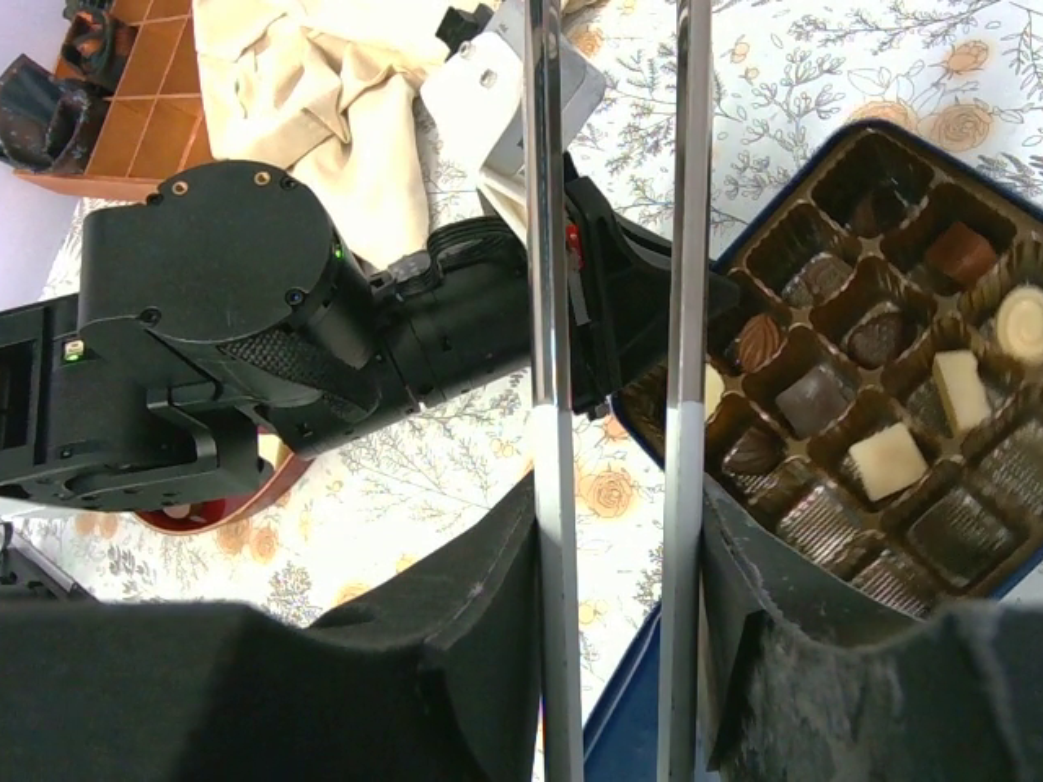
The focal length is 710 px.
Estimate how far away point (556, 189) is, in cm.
11.1
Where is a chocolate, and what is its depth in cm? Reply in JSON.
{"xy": [960, 253], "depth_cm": 30.6}
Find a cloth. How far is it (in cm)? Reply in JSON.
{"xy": [316, 65], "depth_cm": 53.9}
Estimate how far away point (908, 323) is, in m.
0.326
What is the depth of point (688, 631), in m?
0.111
